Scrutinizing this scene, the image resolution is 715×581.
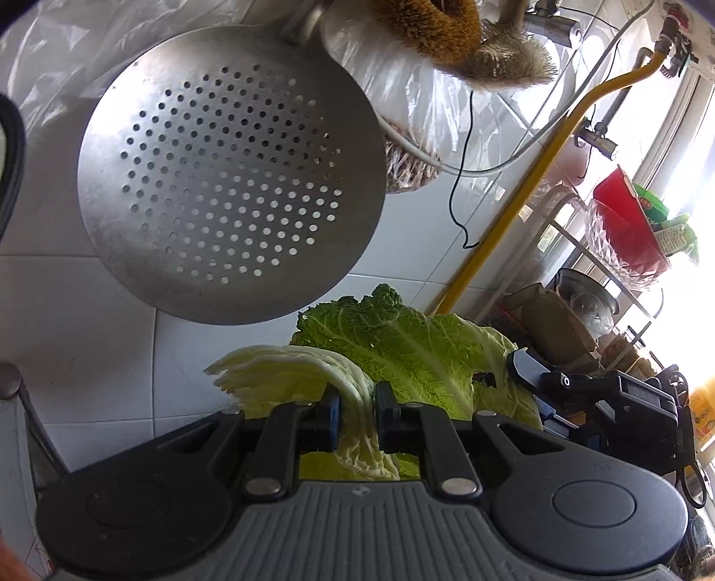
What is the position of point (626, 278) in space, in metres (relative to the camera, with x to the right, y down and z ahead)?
(0.453, -0.053, 0.427)

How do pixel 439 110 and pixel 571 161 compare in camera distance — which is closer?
pixel 439 110

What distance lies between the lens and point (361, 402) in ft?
0.390

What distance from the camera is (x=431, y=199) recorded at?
0.333 metres

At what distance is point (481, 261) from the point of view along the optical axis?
45.3cm

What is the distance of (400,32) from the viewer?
0.145 metres

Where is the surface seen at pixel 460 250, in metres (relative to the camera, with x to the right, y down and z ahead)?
(0.137, -0.080, 0.432)

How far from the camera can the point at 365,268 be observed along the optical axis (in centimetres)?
36.0

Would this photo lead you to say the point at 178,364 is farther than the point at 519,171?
No

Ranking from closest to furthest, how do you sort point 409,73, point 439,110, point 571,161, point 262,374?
1. point 262,374
2. point 409,73
3. point 439,110
4. point 571,161

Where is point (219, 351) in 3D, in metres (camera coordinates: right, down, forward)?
(-0.149, 0.046, 0.333)

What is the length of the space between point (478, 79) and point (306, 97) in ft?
0.382

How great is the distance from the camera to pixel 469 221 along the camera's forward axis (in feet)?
1.298

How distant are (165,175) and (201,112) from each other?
4.2 centimetres

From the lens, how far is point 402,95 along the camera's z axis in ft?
0.646

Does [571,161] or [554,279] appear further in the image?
[554,279]

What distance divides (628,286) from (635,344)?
9.88 inches

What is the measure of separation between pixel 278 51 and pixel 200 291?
15.0 centimetres

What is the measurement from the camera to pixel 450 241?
15.87 inches

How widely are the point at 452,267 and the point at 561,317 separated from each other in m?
0.261

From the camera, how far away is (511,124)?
0.996ft

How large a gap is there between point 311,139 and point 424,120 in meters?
0.095

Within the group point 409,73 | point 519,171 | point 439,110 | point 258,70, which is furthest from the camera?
point 519,171
